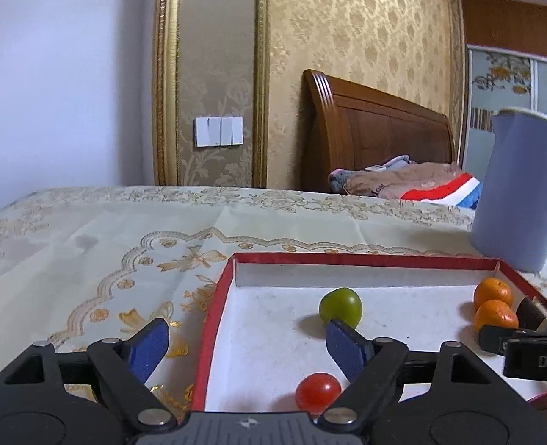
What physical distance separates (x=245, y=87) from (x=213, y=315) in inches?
36.42

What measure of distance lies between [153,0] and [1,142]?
0.565 metres

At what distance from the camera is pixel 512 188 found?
1.195 feet

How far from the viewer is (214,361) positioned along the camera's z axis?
0.581 ft

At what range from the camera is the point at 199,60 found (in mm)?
839

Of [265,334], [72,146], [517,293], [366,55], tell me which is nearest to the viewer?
[265,334]

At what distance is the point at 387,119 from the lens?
1530 mm

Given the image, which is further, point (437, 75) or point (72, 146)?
point (437, 75)

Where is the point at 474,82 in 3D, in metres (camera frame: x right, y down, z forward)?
(2.269, -1.600, 2.776)

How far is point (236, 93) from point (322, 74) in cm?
44.8

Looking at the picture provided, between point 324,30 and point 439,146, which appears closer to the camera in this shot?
point 324,30

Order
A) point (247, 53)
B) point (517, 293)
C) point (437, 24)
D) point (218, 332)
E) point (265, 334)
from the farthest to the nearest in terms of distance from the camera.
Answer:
1. point (437, 24)
2. point (247, 53)
3. point (517, 293)
4. point (265, 334)
5. point (218, 332)

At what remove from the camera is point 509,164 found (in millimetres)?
366

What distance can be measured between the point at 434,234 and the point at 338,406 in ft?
1.571

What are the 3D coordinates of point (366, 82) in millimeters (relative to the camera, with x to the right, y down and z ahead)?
(486, -727, 1483)

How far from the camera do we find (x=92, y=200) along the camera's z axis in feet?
1.735

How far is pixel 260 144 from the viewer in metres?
1.078

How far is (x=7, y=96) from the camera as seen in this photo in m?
0.546

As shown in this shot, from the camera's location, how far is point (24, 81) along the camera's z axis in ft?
1.879

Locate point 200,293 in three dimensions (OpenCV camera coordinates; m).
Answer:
(-0.064, 0.063, 0.273)

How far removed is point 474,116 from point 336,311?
370.5 cm

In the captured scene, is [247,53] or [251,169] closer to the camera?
[247,53]

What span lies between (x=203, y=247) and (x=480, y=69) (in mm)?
3768
